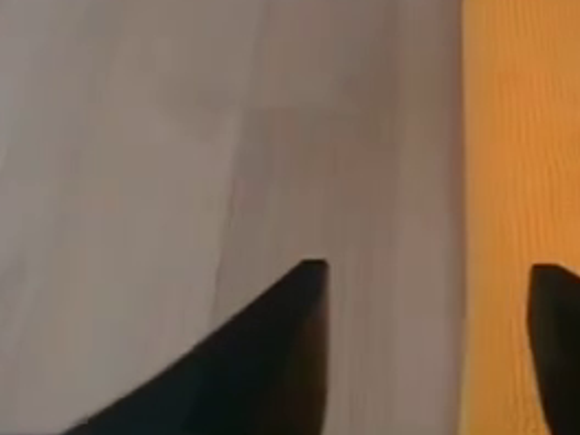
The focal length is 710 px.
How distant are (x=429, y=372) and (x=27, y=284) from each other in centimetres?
11.2

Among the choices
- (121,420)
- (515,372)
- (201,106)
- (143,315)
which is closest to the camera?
(121,420)

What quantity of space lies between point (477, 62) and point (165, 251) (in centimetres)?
10.5

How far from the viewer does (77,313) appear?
198mm

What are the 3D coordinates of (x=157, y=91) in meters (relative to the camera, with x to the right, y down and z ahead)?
(-0.042, -0.041, 0.233)

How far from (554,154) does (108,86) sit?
0.14 meters

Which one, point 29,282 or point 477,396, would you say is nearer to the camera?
point 477,396

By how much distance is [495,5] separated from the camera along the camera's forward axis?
0.21m

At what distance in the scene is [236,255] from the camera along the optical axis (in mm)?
199

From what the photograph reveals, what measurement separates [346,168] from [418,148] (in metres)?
0.02

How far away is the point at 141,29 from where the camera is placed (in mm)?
248

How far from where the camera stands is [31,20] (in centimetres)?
25.7

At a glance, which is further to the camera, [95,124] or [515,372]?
[95,124]

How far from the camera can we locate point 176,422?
65 millimetres

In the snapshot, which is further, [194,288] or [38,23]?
[38,23]

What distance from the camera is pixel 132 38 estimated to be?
24.6 cm

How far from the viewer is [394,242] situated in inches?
7.63

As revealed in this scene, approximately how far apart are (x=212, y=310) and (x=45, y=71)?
0.11 m

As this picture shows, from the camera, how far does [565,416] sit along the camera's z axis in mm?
89

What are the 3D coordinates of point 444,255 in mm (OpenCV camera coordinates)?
(42, 10, 190)

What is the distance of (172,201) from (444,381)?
3.65 inches

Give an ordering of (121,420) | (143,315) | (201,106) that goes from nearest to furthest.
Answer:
(121,420) → (143,315) → (201,106)

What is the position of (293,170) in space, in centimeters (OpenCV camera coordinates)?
(0.2, -1.4, 21.1)
